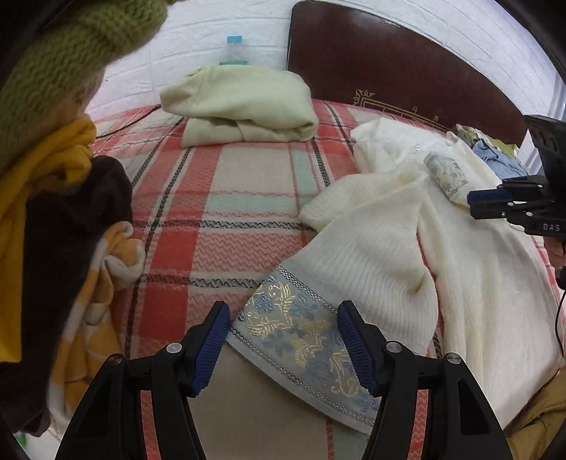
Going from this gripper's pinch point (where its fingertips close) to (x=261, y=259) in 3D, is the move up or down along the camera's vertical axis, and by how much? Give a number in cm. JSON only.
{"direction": "up", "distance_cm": 2.7}

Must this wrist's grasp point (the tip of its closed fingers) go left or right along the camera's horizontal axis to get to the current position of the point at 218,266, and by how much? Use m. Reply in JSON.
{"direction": "left", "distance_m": 0.042}

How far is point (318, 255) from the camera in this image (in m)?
0.13

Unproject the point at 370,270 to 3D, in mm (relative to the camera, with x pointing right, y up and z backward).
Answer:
(52, -15, -124)

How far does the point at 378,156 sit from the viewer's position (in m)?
0.19

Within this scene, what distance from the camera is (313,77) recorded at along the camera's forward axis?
1.137 feet

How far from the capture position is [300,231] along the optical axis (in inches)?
6.18

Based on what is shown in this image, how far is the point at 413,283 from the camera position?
12.1 cm

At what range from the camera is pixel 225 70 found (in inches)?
7.64

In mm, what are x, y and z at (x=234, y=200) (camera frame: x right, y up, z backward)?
(-41, 37, -170)

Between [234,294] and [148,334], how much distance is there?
0.197 ft

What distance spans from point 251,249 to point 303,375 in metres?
0.09

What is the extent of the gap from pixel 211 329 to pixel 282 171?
16.0 centimetres

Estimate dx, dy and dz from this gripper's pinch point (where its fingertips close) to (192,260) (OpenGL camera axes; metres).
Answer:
(-0.060, 0.025, -0.003)

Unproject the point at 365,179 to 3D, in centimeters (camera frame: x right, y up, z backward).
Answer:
(6.2, 5.1, -15.2)

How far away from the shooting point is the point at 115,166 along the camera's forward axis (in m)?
0.11

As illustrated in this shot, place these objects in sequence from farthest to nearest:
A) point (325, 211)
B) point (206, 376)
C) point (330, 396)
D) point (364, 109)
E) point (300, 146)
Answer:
point (364, 109)
point (300, 146)
point (325, 211)
point (330, 396)
point (206, 376)

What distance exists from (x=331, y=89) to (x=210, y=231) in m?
0.42

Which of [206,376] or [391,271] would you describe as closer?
[206,376]

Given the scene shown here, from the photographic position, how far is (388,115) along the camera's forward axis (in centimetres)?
36.0

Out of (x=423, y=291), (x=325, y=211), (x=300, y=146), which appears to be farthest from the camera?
(x=300, y=146)

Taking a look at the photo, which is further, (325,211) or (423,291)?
(325,211)

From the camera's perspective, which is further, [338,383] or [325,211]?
[325,211]

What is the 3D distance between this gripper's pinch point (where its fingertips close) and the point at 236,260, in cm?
4.1

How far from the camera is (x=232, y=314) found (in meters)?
0.12

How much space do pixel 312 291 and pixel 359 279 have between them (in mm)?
29

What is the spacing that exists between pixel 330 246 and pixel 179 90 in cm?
23.6
